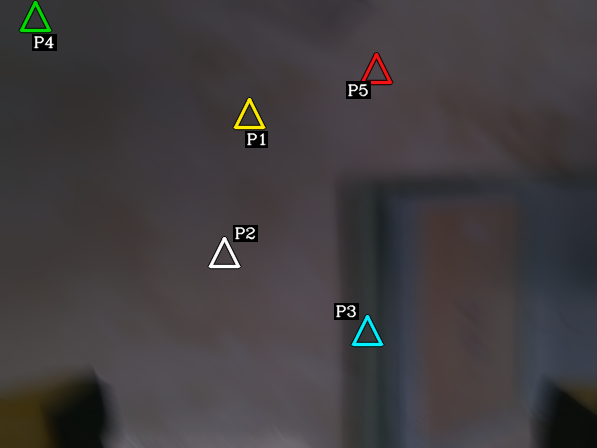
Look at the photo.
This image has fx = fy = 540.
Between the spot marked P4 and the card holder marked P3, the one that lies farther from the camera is the card holder marked P3.
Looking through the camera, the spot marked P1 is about 164 mm away.
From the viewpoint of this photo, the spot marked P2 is 164 mm away.
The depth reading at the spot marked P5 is 184 mm.
